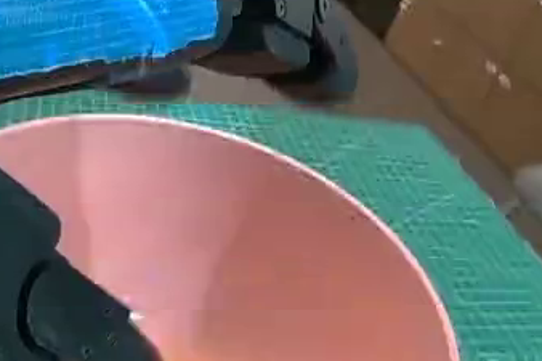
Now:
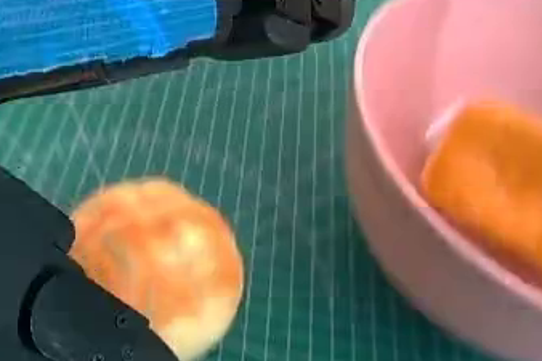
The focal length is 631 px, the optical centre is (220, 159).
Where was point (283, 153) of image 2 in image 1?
out of view
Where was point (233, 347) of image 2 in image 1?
out of view
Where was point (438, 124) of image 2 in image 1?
hidden
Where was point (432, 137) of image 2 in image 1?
hidden
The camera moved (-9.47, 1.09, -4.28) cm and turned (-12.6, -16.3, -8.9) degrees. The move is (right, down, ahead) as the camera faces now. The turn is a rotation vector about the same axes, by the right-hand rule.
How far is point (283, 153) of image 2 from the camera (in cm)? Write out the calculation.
Match in image 1: out of view, so can't triangulate
Depth ~ 33.8 cm
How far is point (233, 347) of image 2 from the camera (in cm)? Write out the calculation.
Match in image 1: out of view, so can't triangulate
Depth ~ 26.2 cm
